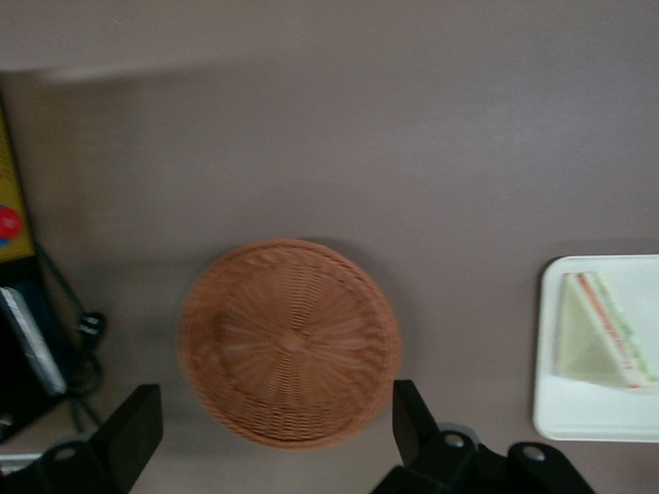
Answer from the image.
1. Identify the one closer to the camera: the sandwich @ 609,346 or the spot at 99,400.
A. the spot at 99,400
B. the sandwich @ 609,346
B
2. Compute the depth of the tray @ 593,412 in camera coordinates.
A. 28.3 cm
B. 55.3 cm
B
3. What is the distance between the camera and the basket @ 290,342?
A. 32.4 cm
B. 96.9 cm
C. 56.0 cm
C
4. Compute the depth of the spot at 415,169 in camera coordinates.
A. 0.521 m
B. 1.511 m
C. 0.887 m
A
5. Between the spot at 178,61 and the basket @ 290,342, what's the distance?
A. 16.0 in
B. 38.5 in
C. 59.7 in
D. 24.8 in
A
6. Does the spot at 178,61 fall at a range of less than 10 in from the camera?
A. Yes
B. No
B
